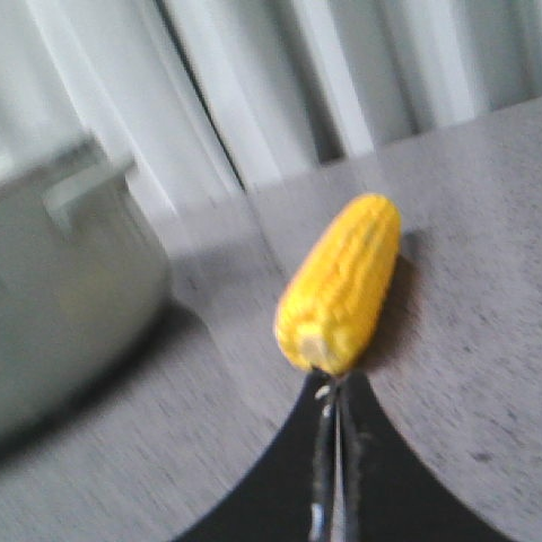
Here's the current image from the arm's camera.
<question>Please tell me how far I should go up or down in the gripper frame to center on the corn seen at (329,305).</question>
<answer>44 mm down.</answer>
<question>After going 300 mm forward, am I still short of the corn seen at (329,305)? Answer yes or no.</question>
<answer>No.</answer>
